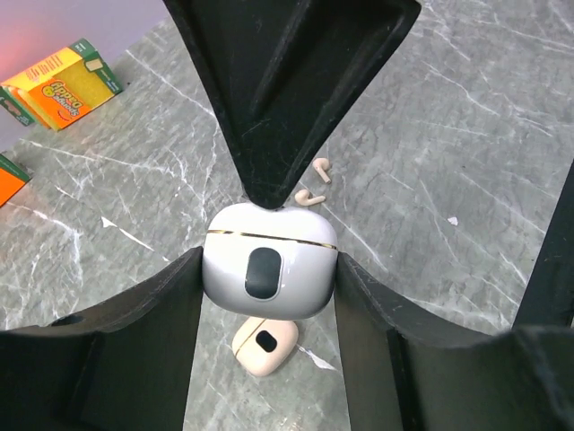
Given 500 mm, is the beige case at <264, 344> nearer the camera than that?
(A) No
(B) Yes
(B)
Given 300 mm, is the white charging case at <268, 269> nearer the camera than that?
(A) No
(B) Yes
(B)
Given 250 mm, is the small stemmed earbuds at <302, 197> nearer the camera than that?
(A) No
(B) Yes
(A)
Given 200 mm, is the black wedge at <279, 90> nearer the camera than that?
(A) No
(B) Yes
(B)
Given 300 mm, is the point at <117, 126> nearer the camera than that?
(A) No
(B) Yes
(A)
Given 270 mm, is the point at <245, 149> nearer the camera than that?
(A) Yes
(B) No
(A)
